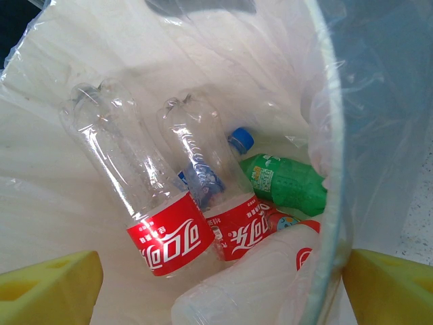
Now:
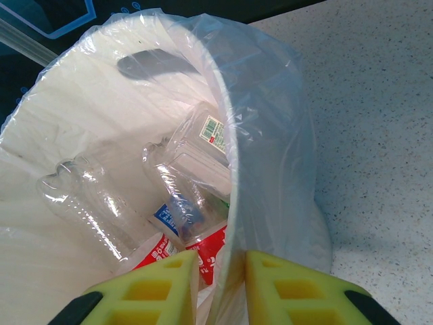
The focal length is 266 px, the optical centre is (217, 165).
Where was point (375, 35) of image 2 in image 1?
out of view
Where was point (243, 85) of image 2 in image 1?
moved
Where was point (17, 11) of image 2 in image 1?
out of view
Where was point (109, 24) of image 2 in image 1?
out of view
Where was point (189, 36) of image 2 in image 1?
out of view
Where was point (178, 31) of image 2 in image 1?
out of view
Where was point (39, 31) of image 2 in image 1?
out of view
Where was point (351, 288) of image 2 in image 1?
on the gripper
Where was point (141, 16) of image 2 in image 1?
out of view
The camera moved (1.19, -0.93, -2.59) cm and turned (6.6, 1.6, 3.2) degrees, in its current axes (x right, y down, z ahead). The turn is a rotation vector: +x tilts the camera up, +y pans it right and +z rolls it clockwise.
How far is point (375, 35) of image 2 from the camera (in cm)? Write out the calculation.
Same point in image 1: out of view, so can't triangulate
Depth ≈ 39.2 cm
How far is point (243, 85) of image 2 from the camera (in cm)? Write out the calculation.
Same point in image 1: it moved, so can't triangulate
Depth ≈ 11.6 cm
